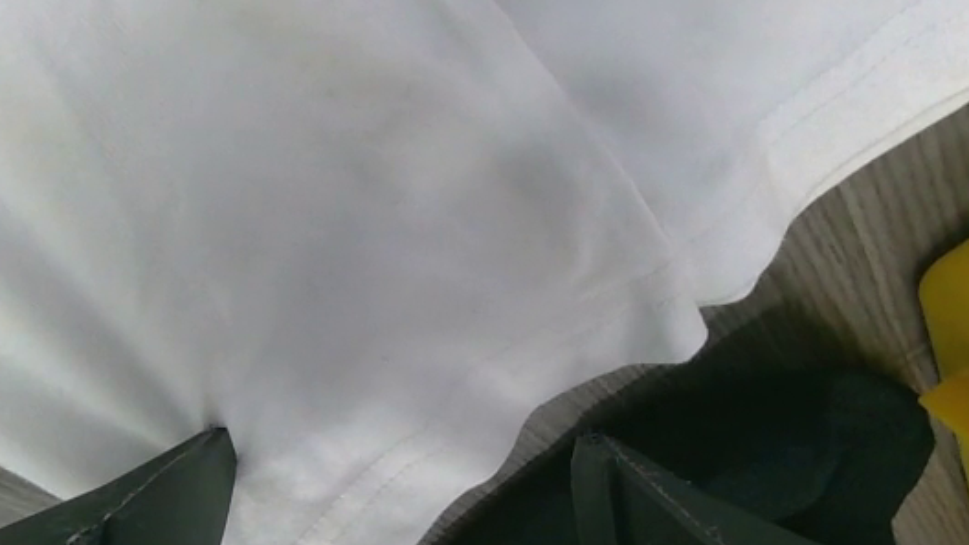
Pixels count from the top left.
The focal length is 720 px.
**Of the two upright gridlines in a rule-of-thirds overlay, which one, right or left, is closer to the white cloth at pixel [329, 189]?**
Left

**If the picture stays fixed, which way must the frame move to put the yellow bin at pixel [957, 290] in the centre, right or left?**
Right

